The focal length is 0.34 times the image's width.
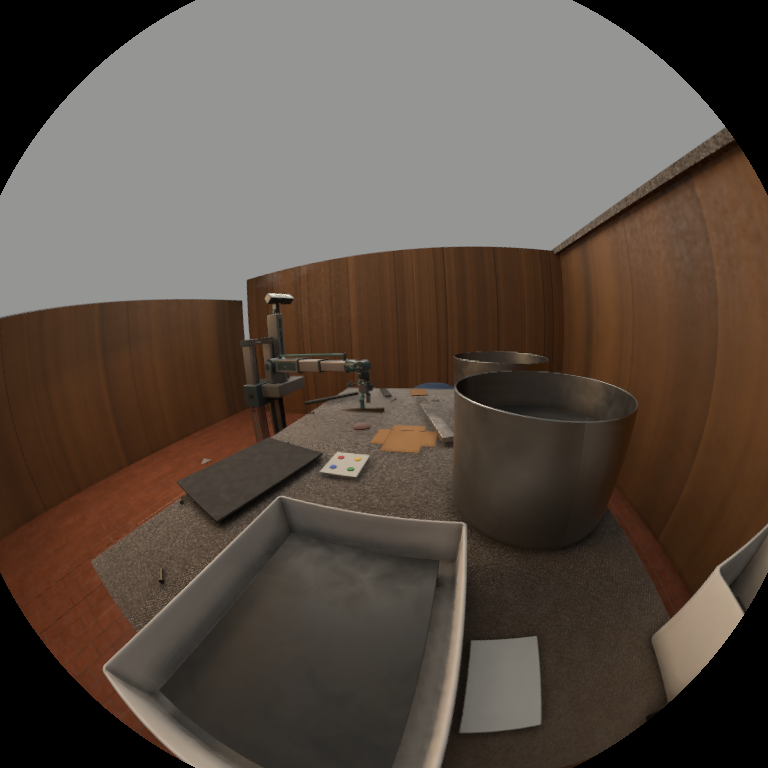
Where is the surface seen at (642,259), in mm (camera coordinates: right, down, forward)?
(1901, -915, 1041)

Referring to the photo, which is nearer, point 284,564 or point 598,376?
point 284,564

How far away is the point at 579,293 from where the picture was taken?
2.20 m

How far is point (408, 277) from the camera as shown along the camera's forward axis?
3111 mm

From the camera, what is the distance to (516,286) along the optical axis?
2.79 m

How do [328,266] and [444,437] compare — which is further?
[328,266]

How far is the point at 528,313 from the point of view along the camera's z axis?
2827 millimetres

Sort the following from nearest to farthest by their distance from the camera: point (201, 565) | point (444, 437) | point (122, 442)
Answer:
point (201, 565), point (444, 437), point (122, 442)

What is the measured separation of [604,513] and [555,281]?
316.0 centimetres

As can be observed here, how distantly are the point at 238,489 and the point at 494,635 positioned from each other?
79.6cm

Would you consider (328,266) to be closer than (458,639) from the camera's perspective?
No

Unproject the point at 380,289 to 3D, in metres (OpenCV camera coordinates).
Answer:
(-0.046, -1.242, 3.236)

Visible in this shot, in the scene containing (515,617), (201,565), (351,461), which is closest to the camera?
(515,617)

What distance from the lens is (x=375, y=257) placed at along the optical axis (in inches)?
124.00

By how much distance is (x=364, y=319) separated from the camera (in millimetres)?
3381

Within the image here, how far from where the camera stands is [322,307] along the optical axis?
3490 mm

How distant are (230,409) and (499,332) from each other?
4352 mm

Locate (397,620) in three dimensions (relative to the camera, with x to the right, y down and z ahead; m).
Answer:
(0.021, 0.374, 0.286)

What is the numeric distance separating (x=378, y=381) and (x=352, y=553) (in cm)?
310.9

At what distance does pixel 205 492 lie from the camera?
65.4 cm

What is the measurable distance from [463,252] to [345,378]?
92.48 inches

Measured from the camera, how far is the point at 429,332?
10.529 feet

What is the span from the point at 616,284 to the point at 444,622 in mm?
2570
